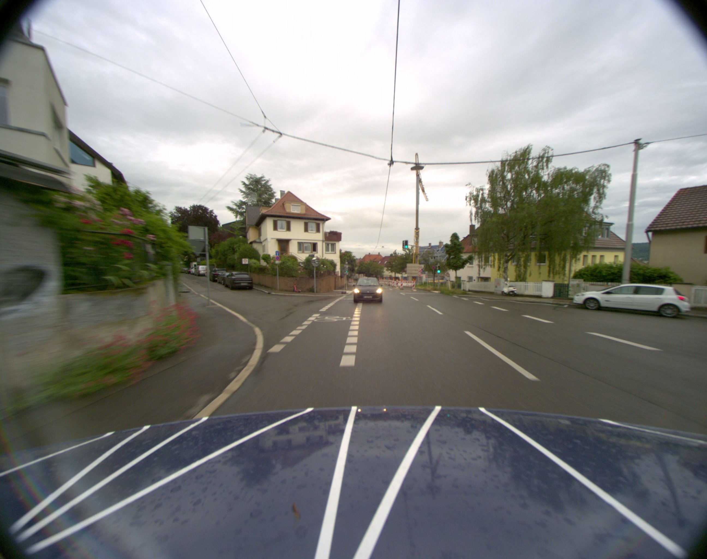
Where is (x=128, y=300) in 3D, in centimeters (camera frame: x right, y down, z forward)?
(-398, 31, 437)

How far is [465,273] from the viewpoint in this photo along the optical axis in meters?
38.9

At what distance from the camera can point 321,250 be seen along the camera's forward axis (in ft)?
115

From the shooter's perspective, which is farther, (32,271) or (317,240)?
(317,240)

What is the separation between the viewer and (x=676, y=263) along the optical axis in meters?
16.0

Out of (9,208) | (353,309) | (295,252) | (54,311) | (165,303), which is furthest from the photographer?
(295,252)

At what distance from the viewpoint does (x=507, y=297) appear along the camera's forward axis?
728 inches

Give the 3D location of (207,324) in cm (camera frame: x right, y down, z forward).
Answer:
(-488, 141, 822)

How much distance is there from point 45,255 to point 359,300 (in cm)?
1150

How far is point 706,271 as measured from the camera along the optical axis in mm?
14918

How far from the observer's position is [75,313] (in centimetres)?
367

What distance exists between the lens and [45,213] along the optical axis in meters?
3.23

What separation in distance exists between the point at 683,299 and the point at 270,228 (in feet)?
111

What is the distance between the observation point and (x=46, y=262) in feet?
10.9

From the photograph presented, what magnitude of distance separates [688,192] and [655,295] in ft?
42.1

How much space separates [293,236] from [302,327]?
27.0 meters

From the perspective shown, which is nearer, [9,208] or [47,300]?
[9,208]

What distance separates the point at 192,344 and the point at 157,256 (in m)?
2.98

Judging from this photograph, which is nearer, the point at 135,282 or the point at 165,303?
the point at 135,282

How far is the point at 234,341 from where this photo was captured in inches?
249

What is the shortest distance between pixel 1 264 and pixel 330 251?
1306 inches

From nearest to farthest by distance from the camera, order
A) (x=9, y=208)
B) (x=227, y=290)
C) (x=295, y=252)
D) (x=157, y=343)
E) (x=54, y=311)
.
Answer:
(x=9, y=208)
(x=54, y=311)
(x=157, y=343)
(x=227, y=290)
(x=295, y=252)

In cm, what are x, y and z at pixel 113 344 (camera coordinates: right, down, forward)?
(-402, 103, 413)
